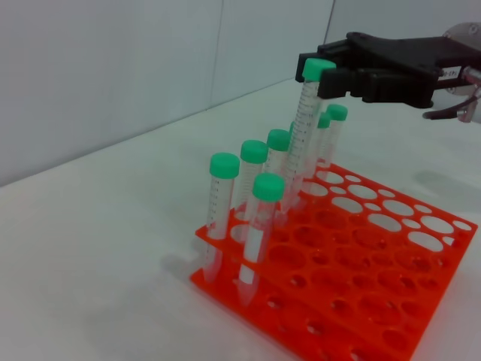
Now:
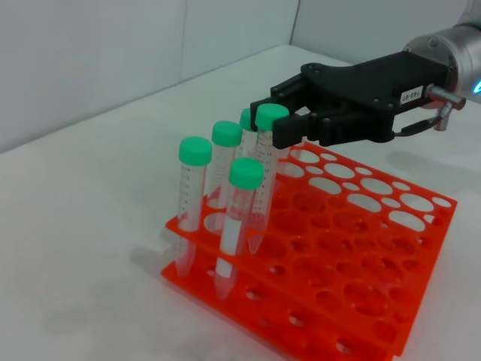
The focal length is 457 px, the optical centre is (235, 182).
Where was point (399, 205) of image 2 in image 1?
[419, 226]
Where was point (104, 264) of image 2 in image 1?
[137, 268]
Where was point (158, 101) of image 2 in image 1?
[191, 122]
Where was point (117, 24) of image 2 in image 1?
[157, 51]
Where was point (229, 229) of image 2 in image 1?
[252, 238]
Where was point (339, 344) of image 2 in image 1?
[353, 354]
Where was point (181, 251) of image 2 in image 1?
[208, 258]
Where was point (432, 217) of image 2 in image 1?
[451, 239]
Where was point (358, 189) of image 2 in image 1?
[379, 209]
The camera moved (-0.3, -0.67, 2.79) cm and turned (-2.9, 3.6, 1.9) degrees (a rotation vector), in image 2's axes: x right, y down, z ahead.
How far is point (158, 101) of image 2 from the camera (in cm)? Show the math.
In image 1: (191, 122)
Lens distortion: small
Corrected for the turn = (191, 122) rotated by (2.9, -3.6, -1.9) degrees = (159, 100)
Shift in x = 159 - 158 = 1 px, too small to triangulate
Depth ≈ 60.9 cm
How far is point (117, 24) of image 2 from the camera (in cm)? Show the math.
In image 1: (157, 51)
Lens distortion: small
Corrected for the turn = (157, 51) rotated by (2.9, -3.6, -1.9) degrees = (121, 27)
Shift in x = 121 - 117 = 4 px, too small to triangulate
Depth ≈ 51.9 cm
